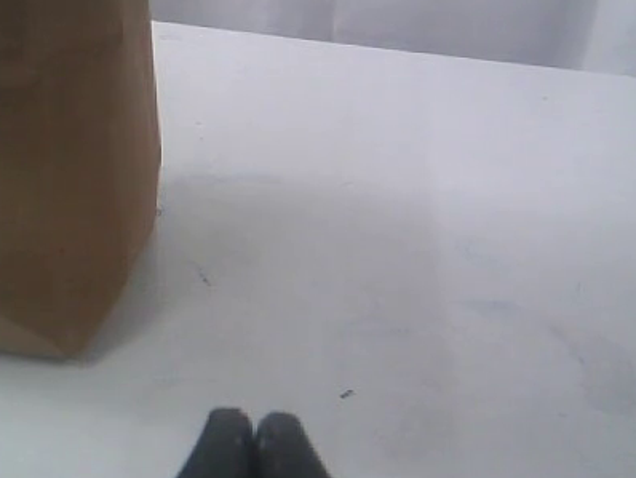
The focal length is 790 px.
Measured from the camera, the spot at pixel (429, 101) is 63 cm away.
The range from the camera to the spot at pixel (53, 55) is 27 cm.
A string stretched from the spot at pixel (403, 459) to the spot at pixel (331, 167) would measure 24 cm.
Depth-wise, of the spot at pixel (320, 154) and the spot at pixel (403, 459), the nearer is the spot at pixel (403, 459).
Along the camera's viewing axis, the spot at pixel (296, 334) is 38 cm out.
Relative to the camera, the spot at pixel (387, 51) sits at a depth of 71 cm.
From the viewpoint of this photo, the spot at pixel (331, 167) is 53 cm away.
